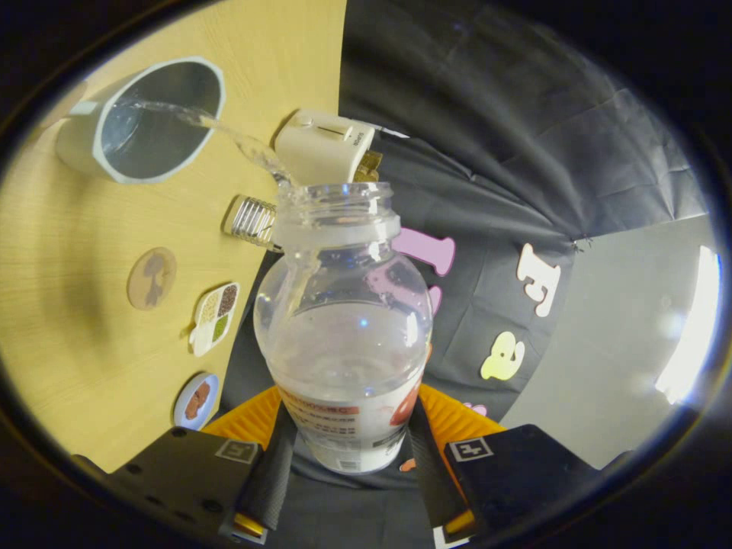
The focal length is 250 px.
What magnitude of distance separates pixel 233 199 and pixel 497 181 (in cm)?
101.1

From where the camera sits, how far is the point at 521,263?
0.955m

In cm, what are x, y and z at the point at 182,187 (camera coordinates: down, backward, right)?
(-11.2, -20.0, -19.6)

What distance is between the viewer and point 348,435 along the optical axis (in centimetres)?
8.5

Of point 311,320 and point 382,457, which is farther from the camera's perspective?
point 382,457

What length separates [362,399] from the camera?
0.075m

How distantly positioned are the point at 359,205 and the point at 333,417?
86mm

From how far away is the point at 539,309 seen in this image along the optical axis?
3.179 ft

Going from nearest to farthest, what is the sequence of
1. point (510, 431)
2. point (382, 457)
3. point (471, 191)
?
1. point (510, 431)
2. point (382, 457)
3. point (471, 191)

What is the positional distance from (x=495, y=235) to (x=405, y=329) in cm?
102.8

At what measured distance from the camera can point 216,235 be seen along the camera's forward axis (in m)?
0.337

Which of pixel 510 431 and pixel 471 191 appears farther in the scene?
pixel 471 191

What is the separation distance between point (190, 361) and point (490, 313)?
0.995 meters

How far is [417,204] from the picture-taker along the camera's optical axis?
87.0cm

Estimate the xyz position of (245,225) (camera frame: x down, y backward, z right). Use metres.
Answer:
(-0.090, -0.353, -0.188)

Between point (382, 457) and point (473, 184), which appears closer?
point (382, 457)

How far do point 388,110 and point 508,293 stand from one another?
942 mm

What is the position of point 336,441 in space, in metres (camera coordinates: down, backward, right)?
(0.085, -0.088, -0.012)

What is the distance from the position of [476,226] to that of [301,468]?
135.8cm

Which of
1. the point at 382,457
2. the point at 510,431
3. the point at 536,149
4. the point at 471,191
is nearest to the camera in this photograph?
the point at 510,431

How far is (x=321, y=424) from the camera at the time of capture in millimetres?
83

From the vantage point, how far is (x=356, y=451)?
9.2 cm

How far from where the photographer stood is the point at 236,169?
0.982 ft
